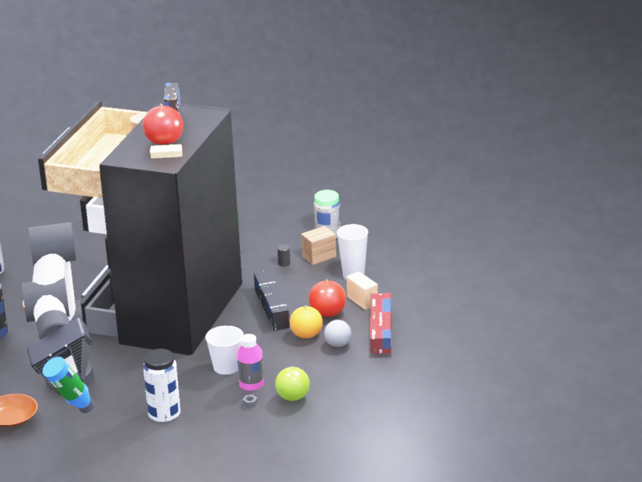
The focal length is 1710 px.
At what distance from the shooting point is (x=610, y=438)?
3.34 meters

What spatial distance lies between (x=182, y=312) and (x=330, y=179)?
847 millimetres

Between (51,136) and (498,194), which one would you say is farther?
(51,136)

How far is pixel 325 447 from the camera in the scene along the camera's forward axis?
3.35m

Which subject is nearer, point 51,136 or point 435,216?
point 435,216

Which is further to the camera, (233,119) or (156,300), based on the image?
(233,119)

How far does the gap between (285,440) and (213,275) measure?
1.617 ft

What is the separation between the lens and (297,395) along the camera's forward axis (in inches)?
136.18

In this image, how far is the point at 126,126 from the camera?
376.5 centimetres

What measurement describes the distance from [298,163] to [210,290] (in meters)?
0.78

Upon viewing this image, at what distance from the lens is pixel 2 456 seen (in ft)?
11.02

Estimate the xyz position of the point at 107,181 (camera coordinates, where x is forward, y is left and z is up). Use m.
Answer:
(3.493, 0.436, 0.120)

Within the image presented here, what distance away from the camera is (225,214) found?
3.73m

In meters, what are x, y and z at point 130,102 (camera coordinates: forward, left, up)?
(4.761, 0.529, 0.384)

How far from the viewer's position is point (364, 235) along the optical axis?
3834mm

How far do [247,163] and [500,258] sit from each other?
0.80m

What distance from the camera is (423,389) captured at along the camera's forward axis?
350.8 centimetres
